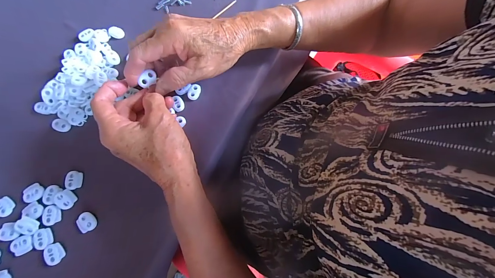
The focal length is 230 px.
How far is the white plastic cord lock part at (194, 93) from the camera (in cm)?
30.5
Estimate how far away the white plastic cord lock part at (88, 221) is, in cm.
26.4
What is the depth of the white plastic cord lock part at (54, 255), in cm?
25.4
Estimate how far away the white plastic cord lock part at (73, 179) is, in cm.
27.4
